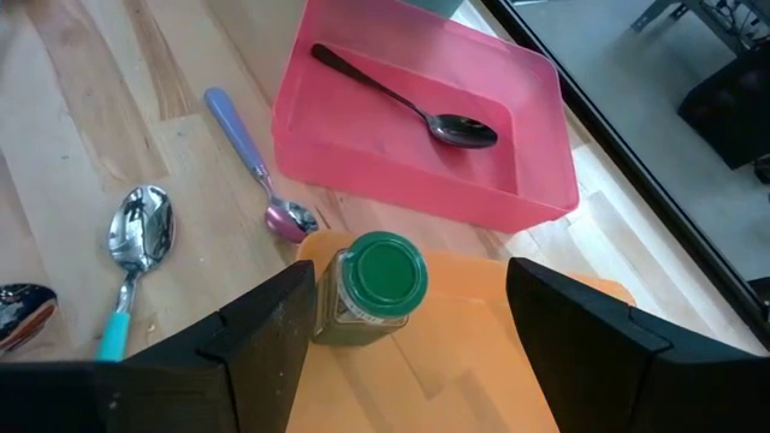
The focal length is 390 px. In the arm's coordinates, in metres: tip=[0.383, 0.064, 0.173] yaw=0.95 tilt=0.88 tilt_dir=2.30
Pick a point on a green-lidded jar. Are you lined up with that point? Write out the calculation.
Green-lidded jar: pixel (373, 282)
Where the gripper would land if it went straight down: (331, 365)
Error right in the image ≈ 0.004 m
Error up in the image ≈ 0.025 m
Image right, in the arm's axes = (cos(yaw), sin(yaw)) = (cos(0.95), sin(0.95)) = (0.582, 0.813)
Image up, in the arm's axes = (-sin(yaw), cos(yaw)) = (-0.813, 0.582)
Move = error right · image right + error up · image up = 0.004 · (0.582, 0.813) + 0.025 · (-0.813, 0.582) = (-0.018, 0.018) m
Target = tip + move = (0.383, 0.064) + (-0.018, 0.018) = (0.365, 0.082) m
Distance to move = √((-0.018)² + 0.018²) = 0.025 m
Lined up (within 0.02 m)? 0.025 ≥ 0.02, so no
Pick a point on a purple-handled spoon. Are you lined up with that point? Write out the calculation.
Purple-handled spoon: pixel (290, 220)
Where the gripper would land if it went straight down: (331, 365)
Error right in the image ≈ -0.038 m
Error up in the image ≈ 0.097 m
Image right, in the arm's axes = (cos(yaw), sin(yaw)) = (cos(0.95), sin(0.95)) = (0.582, 0.813)
Image up, in the arm's axes = (-sin(yaw), cos(yaw)) = (-0.813, 0.582)
Move = error right · image right + error up · image up = -0.038 · (0.582, 0.813) + 0.097 · (-0.813, 0.582) = (-0.101, 0.026) m
Target = tip + move = (0.383, 0.064) + (-0.101, 0.026) = (0.282, 0.090) m
Distance to move = √((-0.101)² + 0.026²) = 0.104 m
Lined up (within 0.02 m)? 0.104 ≥ 0.02, so no
